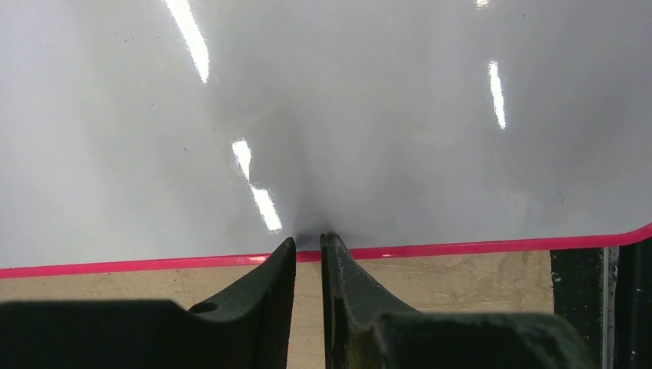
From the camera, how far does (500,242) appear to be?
146 millimetres

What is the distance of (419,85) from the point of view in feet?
0.40

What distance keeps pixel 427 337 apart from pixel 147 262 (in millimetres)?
163

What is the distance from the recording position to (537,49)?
4.53 inches

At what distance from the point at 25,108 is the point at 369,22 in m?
0.14

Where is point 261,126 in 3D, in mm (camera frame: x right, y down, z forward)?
(-28, -24, 130)

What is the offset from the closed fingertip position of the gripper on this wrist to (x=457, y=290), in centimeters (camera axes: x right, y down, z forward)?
(7.0, 2.6, 1.3)

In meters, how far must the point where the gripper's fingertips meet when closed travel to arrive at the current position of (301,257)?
0.01

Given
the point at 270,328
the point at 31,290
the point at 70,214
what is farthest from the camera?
the point at 31,290

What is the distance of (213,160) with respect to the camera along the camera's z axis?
0.14 m

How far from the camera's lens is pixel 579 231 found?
14.1cm

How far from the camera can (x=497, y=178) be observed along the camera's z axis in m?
0.13

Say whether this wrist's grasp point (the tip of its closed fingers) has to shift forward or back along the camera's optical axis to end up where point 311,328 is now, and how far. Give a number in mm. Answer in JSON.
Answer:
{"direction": "forward", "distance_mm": 26}

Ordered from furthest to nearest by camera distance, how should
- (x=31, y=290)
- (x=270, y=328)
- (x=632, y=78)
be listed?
(x=31, y=290), (x=632, y=78), (x=270, y=328)

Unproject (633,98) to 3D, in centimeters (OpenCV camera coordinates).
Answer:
(11.1, -3.2, 11.9)

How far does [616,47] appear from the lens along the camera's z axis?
114 mm

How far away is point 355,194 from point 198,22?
0.09 meters

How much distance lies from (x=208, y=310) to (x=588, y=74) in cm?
14.4

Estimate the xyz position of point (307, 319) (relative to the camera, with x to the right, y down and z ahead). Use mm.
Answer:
(-12, 69, 172)

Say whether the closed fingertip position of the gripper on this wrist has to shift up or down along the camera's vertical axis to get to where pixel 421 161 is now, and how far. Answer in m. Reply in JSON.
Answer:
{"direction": "up", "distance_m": 0.035}

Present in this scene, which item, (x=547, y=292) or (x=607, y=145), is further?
(x=547, y=292)

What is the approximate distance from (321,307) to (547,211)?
113mm

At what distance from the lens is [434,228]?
0.14 m

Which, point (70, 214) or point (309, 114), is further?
point (70, 214)

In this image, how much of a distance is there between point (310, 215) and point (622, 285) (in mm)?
153

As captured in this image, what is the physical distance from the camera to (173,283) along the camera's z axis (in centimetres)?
16.7

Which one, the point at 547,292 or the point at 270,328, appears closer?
the point at 270,328
